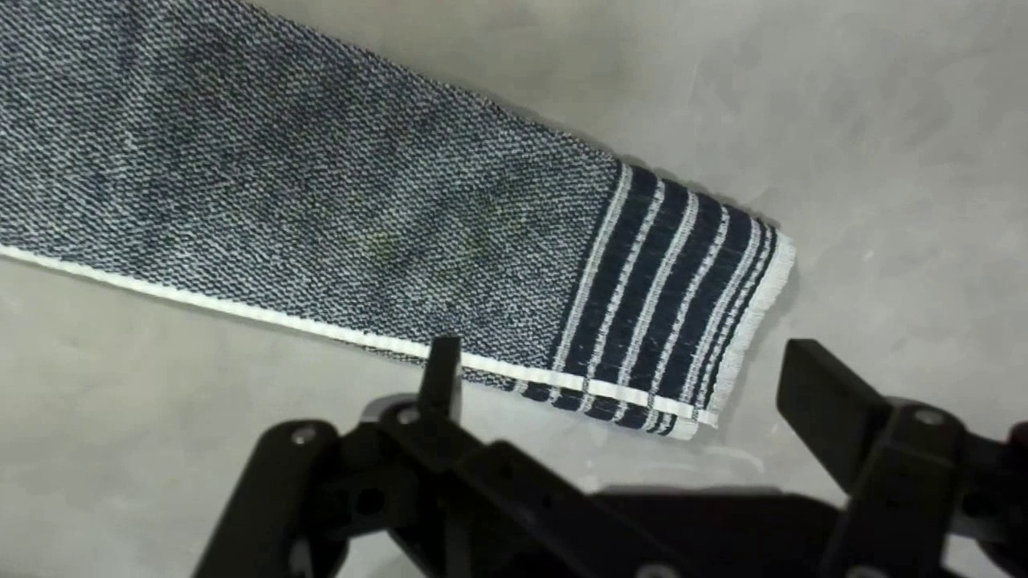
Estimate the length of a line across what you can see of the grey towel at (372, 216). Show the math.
True span ≈ 13.7 cm
Edges: (339, 338), (412, 73)
Span in the image = √((412 - 339)² + (338 - 73)²) = 275 px
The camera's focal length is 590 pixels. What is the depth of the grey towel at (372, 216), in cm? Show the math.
Distance from the camera = focal length × true span / span in the image = 590 × 13.7 / 275 = 29.4 cm
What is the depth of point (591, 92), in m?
0.305
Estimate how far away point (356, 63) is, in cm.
27.4
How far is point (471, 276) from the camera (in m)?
0.308
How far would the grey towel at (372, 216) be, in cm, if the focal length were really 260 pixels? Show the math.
Distance from the camera = focal length × true span / span in the image = 260 × 13.7 / 275 = 13.0 cm
